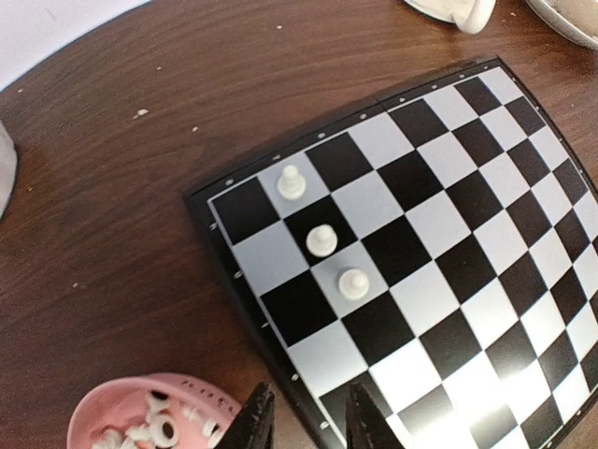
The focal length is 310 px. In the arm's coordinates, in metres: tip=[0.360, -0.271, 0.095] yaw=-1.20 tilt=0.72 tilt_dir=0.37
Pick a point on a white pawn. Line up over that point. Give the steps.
White pawn: at (291, 182)
Spot straight below the gripper: (311, 369)
Offset right in the image ≈ -0.011 m
Offset up in the image ≈ 0.101 m
Image right, in the arm's axes = (cos(yaw), sin(yaw)) = (cos(-1.20), sin(-1.20)) = (0.362, -0.932)
Image up, in the arm's axes = (-sin(yaw), cos(yaw)) = (0.932, 0.362)
Move = offset right × image right + offset up × image up = -0.011 × (0.362, -0.932) + 0.101 × (0.932, 0.362) = (0.090, 0.047) m
Goal = tip + move = (0.360, -0.271) + (0.090, 0.047) = (0.450, -0.224) m
Length of the move = √(0.090² + 0.047²) = 0.102 m
Lined up before moving (within 0.02 m)? 0.102 ≥ 0.02, so no
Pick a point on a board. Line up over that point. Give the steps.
Board: at (453, 194)
Spot straight below the gripper: (311, 369)
Offset right in the image ≈ 0.087 m
Offset up in the image ≈ 0.100 m
Image right, in the arm's axes = (cos(yaw), sin(yaw)) = (cos(-1.20), sin(-1.20)) = (0.362, -0.932)
Image up, in the arm's axes = (-sin(yaw), cos(yaw)) = (0.932, 0.362)
Move = offset right × image right + offset up × image up = 0.087 × (0.362, -0.932) + 0.100 × (0.932, 0.362) = (0.125, -0.045) m
Goal = tip + move = (0.360, -0.271) + (0.125, -0.045) = (0.485, -0.316) m
Length of the move = √(0.125² + (-0.045)²) = 0.133 m
Lined up before moving (within 0.02 m)? 0.133 ≥ 0.02, so no
